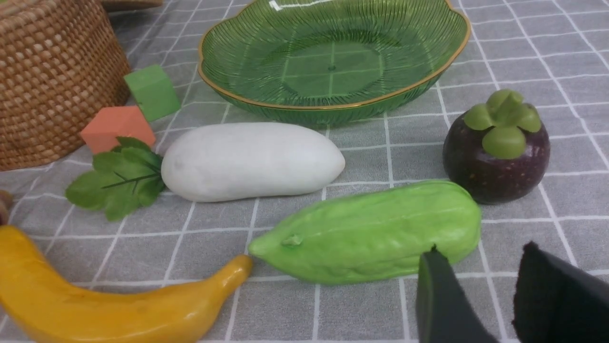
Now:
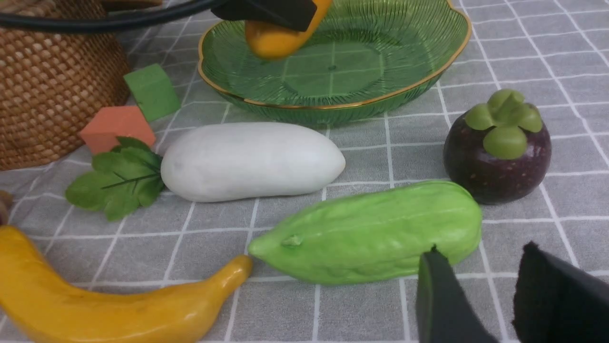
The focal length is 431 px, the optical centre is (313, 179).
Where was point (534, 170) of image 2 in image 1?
[533, 170]
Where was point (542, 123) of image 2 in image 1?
[541, 123]
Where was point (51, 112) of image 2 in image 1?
[52, 113]
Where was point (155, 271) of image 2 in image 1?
[156, 271]
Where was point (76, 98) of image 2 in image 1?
[76, 98]
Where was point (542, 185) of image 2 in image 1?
[541, 184]
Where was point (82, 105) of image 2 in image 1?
[82, 105]
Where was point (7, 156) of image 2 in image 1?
[8, 156]
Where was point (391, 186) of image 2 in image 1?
[390, 185]
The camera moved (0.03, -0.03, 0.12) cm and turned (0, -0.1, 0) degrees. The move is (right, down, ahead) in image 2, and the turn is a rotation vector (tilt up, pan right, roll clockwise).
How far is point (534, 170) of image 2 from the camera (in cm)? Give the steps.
Match in image 1: (533, 170)
Lens distortion: small
Without the rotation = (533, 170) rotated by (0, 0.1, 0) degrees = (534, 170)
Parallax in x = 534 − 534 = 0 px, too small to triangulate
Estimated depth ≈ 24.9 cm
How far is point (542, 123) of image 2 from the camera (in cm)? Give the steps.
Match in image 1: (541, 123)
Lens distortion: small
Without the rotation = (541, 123) rotated by (0, 0.1, 0) degrees = (542, 123)
Parallax in x = 542 − 542 = 0 px, too small to triangulate
Estimated depth ≈ 25.0 cm
